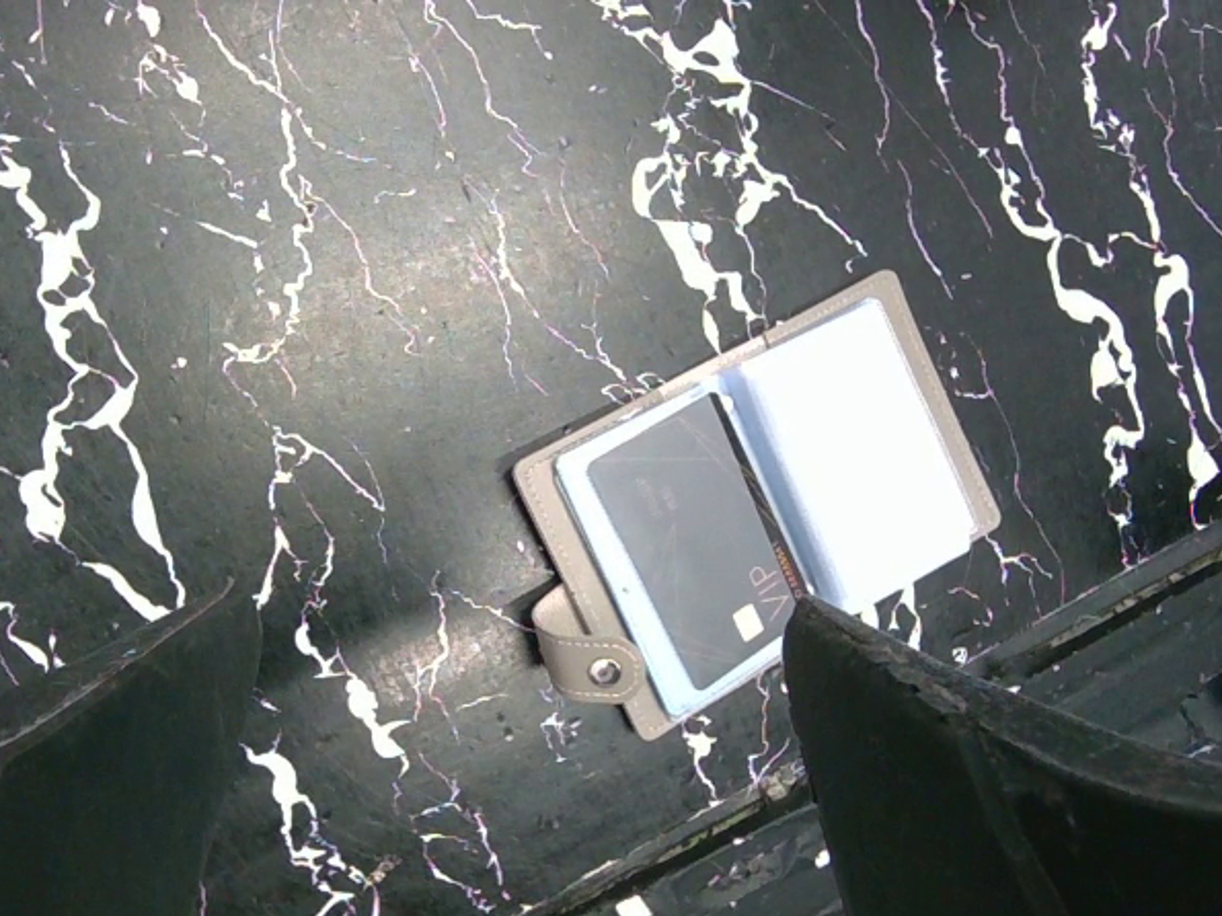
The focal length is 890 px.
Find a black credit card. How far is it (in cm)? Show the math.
Location: (674, 481)
Edges: (649, 429), (760, 647)
Span in pixels = sqrt((760 - 649)^2 + (647 - 429)^2) = 245 px
Physical span ≈ 8.3 cm
Depth = focal length * physical span / span in pixels = 890 * 8.3 / 245 = 30.2 cm
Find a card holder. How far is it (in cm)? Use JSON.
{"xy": [596, 662], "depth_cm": 28.2}
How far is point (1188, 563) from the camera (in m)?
0.360
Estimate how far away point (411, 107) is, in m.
0.279
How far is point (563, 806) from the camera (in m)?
0.299
